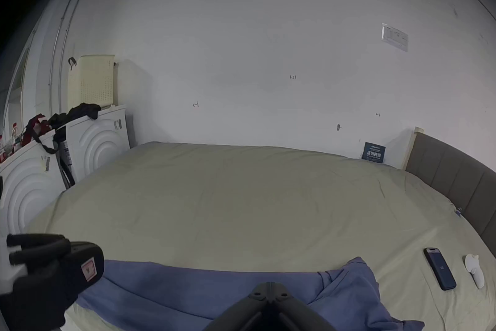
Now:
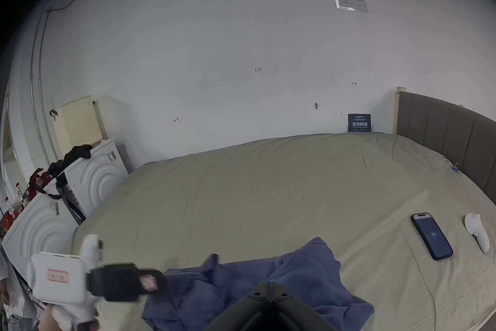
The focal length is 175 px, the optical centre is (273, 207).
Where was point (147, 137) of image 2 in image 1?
[160, 115]
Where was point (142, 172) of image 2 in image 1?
[145, 150]
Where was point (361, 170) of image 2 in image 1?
[380, 199]
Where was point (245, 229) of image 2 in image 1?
[275, 236]
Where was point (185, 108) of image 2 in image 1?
[209, 95]
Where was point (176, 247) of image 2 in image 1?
[189, 241]
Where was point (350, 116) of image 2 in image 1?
[366, 144]
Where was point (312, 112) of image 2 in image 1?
[333, 133]
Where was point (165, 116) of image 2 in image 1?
[185, 98]
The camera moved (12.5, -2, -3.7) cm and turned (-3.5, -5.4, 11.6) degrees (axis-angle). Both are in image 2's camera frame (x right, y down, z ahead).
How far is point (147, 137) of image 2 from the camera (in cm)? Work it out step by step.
In image 1: (160, 115)
Lens distortion: too large to triangulate
Depth: about 111.2 cm
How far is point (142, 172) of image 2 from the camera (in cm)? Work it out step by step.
In image 1: (145, 150)
Lens distortion: too large to triangulate
Depth: about 100.3 cm
